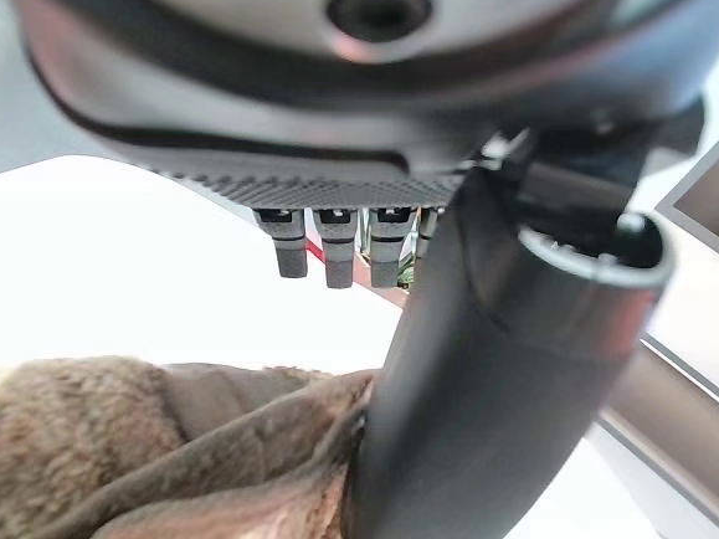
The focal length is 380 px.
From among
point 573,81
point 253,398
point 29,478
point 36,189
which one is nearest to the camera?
point 573,81

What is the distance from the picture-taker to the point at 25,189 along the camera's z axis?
147mm

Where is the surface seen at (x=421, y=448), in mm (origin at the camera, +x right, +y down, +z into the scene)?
(12, 34, 68)

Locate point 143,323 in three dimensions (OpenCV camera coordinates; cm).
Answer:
(-9.5, 2.4, 16.7)

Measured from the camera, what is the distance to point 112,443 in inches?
2.96

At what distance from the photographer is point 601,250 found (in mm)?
51

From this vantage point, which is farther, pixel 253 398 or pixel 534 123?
pixel 253 398

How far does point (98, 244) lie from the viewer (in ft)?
0.578

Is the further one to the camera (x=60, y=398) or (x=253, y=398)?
(x=253, y=398)

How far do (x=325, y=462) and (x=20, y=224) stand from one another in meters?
0.150

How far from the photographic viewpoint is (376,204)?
8.1 cm

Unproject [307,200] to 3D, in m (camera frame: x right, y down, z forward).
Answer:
(-0.011, -0.014, 0.081)

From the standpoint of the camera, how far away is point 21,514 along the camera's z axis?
0.064 meters

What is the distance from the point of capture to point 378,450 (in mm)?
76

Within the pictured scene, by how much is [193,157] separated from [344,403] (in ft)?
0.207

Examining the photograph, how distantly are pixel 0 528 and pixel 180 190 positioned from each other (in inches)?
6.97

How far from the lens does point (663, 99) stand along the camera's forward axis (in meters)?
0.045

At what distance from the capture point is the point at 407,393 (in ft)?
0.222

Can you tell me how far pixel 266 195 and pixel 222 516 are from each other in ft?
0.215

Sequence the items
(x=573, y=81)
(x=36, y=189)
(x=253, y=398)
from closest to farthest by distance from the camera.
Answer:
(x=573, y=81) → (x=253, y=398) → (x=36, y=189)

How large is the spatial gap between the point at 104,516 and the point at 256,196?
0.221ft

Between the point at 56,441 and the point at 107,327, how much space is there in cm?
9.9
